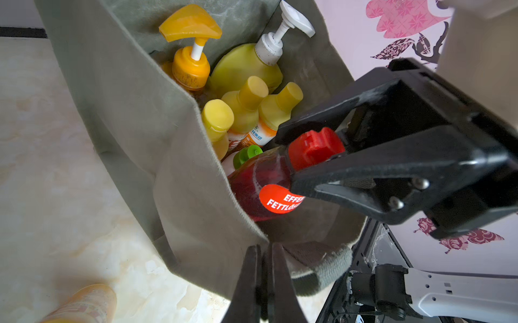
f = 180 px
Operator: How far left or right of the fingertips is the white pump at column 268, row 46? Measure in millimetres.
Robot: 10 mm to the right
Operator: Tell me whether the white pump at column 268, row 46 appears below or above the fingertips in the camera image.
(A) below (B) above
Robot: B
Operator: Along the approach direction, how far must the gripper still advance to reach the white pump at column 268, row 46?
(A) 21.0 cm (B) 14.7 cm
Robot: A
